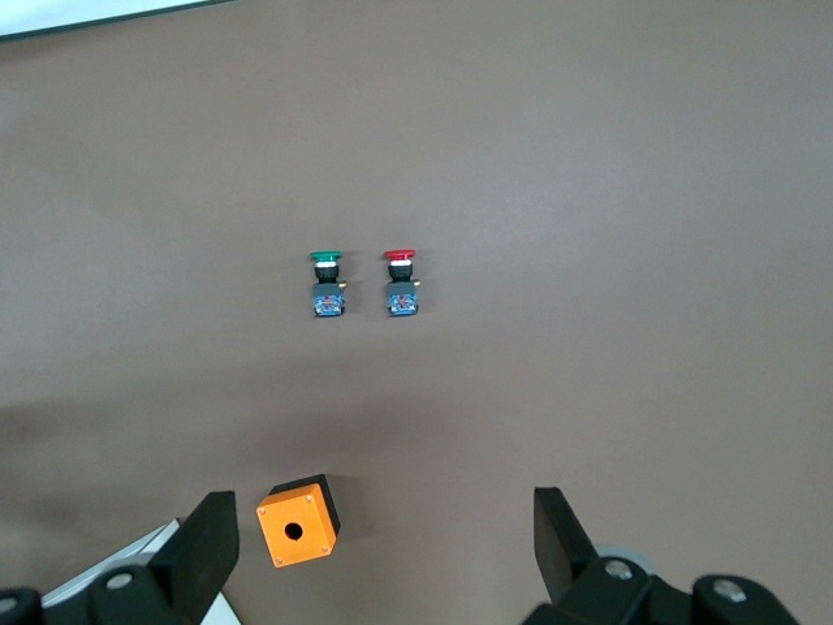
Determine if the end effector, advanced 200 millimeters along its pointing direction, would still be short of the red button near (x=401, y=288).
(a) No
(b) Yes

(b)

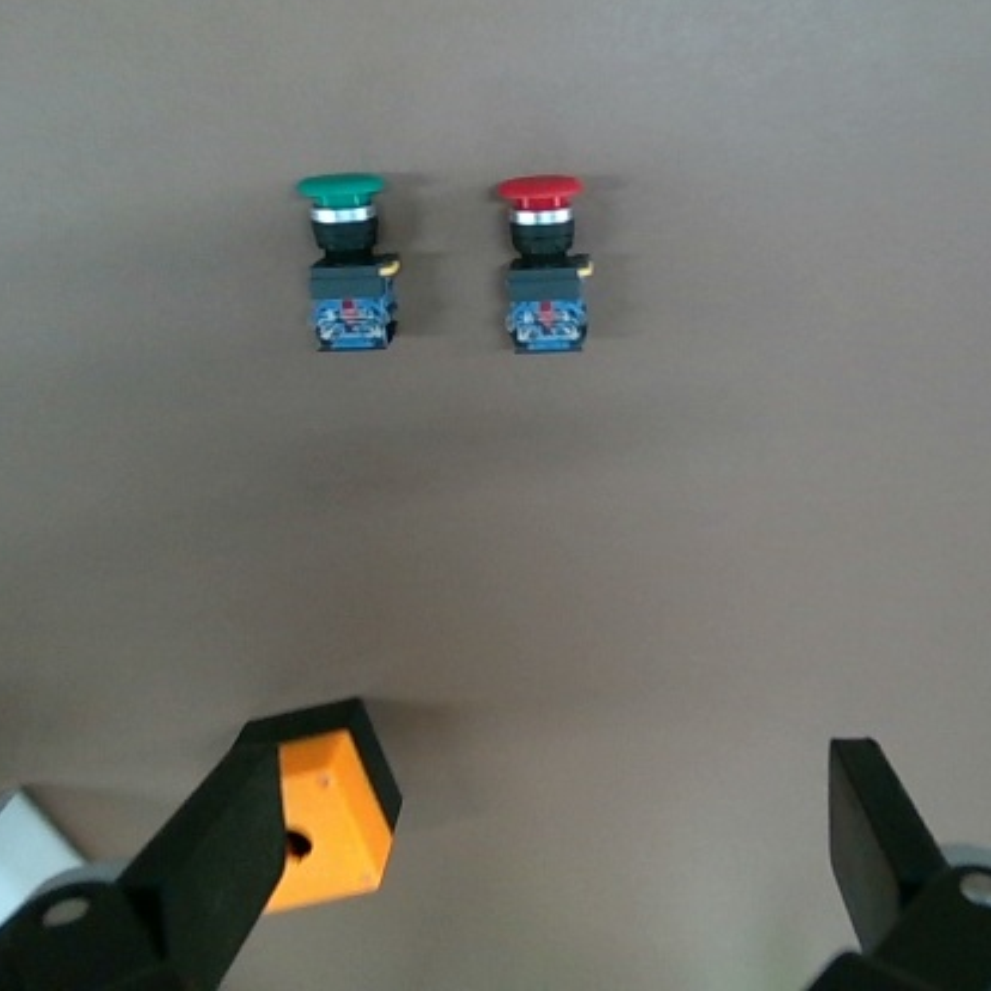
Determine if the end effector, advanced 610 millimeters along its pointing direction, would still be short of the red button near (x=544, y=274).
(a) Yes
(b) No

(b)

